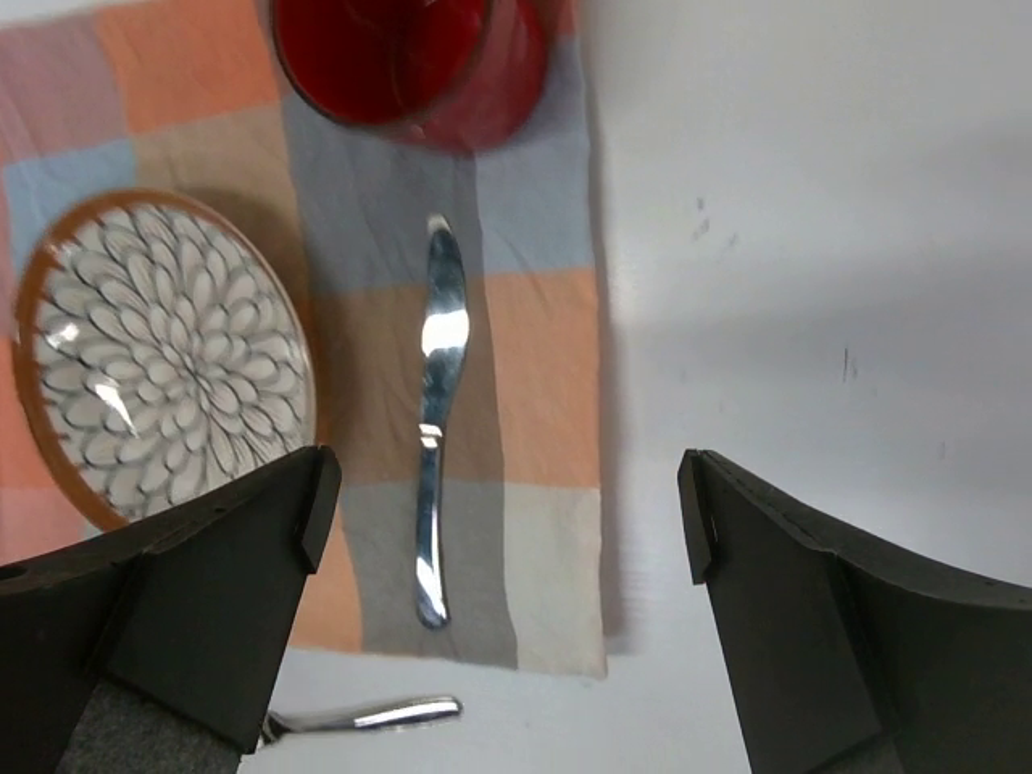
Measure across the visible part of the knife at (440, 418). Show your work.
Real size ≈ 21.5 cm
Opposite edges: (428, 628), (451, 230)
Size in pixels = √((451 - 428)² + (628 - 230)²) = 399 px
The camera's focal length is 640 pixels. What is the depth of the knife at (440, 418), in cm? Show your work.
Distance = focal length × real size / size in pixels = 640 × 21.5 / 399 = 34.5 cm
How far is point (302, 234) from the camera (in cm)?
33.2
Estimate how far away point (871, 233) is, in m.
0.265
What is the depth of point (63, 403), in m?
0.378
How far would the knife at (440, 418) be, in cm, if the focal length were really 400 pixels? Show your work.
Distance = focal length × real size / size in pixels = 400 × 21.5 / 399 = 21.6 cm
